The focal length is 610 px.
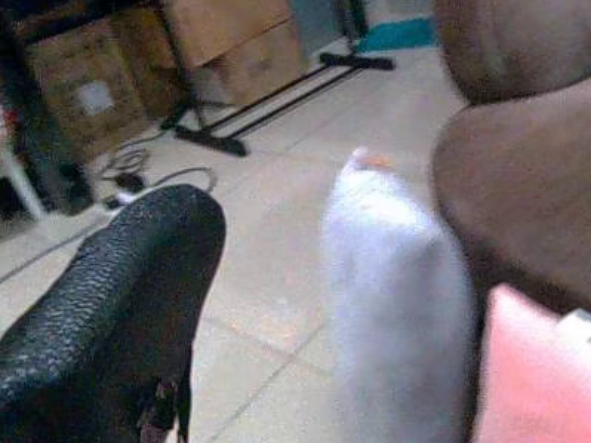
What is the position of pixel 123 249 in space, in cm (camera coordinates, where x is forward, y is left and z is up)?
(7.6, 2.0, -0.3)

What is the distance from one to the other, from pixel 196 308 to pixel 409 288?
0.507 m

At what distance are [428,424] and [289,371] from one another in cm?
37.5

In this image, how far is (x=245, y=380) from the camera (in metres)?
1.008

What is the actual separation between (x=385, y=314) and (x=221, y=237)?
1.722 feet

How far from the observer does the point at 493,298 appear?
56.2cm

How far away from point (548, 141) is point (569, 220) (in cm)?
12.4

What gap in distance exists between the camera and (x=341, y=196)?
2.254 feet

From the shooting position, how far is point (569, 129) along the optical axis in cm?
60.3

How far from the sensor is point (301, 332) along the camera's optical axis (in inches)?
41.81

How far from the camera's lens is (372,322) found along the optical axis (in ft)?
2.058

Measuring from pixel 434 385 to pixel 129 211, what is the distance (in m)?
0.594

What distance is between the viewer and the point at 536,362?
0.488 m

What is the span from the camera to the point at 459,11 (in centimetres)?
71.2

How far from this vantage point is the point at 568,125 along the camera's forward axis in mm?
614

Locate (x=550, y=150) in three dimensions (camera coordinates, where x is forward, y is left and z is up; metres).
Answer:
(0.586, -0.258, 0.072)

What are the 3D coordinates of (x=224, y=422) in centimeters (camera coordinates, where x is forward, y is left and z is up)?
(94.5, 10.4, -30.1)

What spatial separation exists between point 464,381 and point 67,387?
2.037 ft
